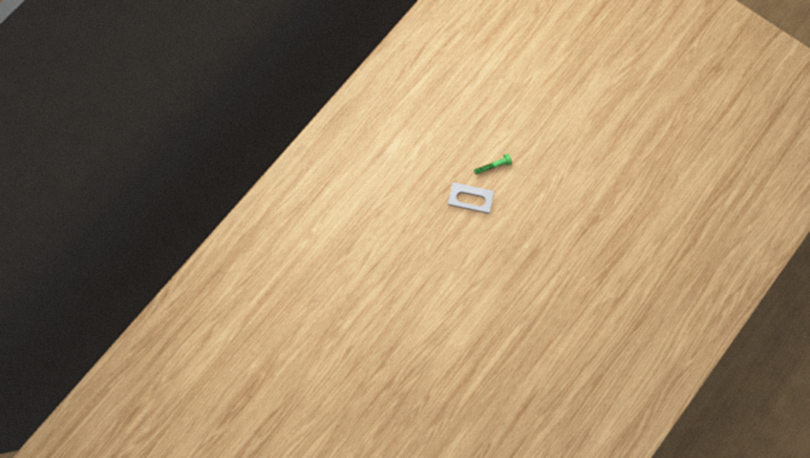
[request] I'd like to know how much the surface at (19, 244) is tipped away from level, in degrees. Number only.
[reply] 90
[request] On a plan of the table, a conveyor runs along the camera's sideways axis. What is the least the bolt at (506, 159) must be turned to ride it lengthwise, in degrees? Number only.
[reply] 21
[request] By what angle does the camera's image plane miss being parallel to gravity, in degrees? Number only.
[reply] 78
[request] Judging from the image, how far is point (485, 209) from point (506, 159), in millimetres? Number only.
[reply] 102
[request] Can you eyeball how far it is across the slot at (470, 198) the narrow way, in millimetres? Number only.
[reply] 21
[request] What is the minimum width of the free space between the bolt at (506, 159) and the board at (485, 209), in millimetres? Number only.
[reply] 23
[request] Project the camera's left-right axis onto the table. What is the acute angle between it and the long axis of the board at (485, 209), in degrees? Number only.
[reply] 13
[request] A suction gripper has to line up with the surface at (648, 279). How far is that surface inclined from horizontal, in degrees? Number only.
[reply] 0
